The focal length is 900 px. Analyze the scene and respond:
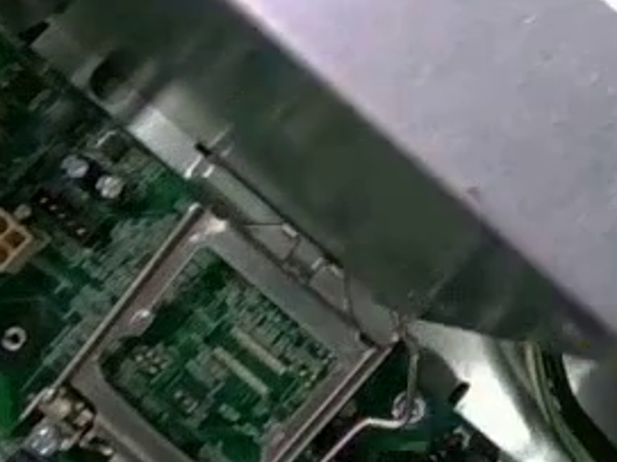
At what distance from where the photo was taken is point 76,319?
0.205 meters

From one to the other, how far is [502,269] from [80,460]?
148 mm

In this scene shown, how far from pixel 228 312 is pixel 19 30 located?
0.269ft

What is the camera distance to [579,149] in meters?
0.066

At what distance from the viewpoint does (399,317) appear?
7.99 inches

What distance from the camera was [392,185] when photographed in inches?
3.18

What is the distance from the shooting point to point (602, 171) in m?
0.066

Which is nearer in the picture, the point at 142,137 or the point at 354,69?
the point at 354,69

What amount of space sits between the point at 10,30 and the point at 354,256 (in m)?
0.103

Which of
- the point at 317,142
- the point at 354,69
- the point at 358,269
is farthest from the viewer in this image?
the point at 358,269

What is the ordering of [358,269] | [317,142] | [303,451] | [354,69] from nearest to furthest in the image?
[354,69]
[317,142]
[358,269]
[303,451]

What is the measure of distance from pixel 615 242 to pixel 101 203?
0.157 metres

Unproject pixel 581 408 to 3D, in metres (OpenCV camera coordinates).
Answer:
(0.062, 0.040, 0.204)

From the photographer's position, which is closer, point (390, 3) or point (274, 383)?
point (390, 3)

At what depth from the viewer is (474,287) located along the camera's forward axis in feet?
0.324

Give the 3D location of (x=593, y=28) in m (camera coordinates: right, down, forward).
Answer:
(0.022, -0.016, 0.067)

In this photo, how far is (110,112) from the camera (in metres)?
0.210

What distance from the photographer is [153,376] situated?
8.08 inches

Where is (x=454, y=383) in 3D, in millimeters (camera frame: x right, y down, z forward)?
(35, 36, 215)

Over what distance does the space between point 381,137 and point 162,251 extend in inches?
5.64

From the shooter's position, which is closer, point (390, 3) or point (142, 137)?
point (390, 3)

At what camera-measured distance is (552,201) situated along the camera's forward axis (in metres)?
0.066

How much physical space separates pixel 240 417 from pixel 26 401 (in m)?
0.046
